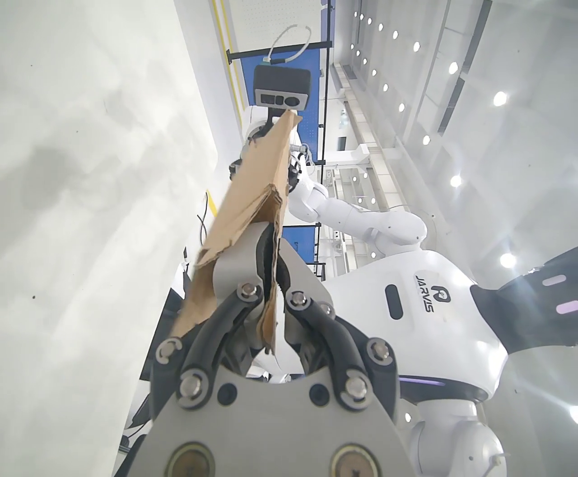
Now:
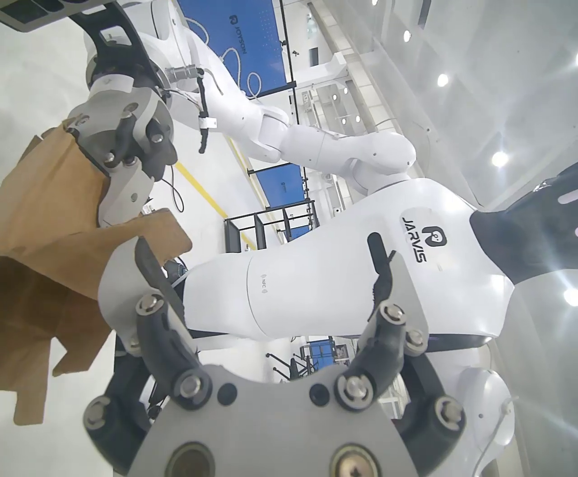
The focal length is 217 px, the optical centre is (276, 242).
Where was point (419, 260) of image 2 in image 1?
[427, 310]
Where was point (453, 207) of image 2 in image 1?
[457, 278]
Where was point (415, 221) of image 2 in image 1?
[425, 280]
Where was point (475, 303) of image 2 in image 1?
[472, 356]
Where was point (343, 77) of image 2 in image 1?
[365, 164]
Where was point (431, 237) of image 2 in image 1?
[438, 294]
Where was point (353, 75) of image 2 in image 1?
[374, 164]
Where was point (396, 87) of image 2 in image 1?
[412, 180]
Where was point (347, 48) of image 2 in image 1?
[371, 141]
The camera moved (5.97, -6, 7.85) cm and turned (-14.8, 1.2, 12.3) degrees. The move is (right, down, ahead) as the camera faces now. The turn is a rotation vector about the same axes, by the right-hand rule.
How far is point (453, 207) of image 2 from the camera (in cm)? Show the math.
Same point in image 1: (457, 278)
Lens distortion: too large to triangulate
Depth ≈ 33.3 cm
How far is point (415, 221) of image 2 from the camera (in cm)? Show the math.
Same point in image 1: (425, 280)
Lens distortion: small
Corrected for the turn = (425, 280) rotated by (14.8, -1.2, -12.3) degrees = (418, 192)
Shift in y = 192 − 221 = -29 px
Pixels from centre = 192 − 242 = -50 px
Depth = (focal length × move down − pixels from centre × move ahead) / shift = (217 × (-6) − (-50) × 7.85) / (-29) = (-1302 − (-392.5)) / (-29) = -909.5 / (-29) = 31.4 cm
